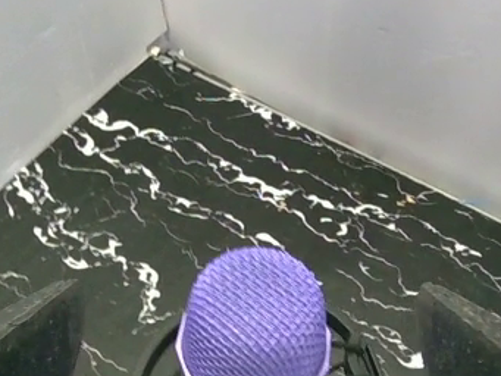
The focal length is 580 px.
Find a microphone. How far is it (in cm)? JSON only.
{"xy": [253, 340], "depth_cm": 16.2}
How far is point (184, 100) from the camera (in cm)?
69.7
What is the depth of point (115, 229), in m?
0.602
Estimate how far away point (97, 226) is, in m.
0.604
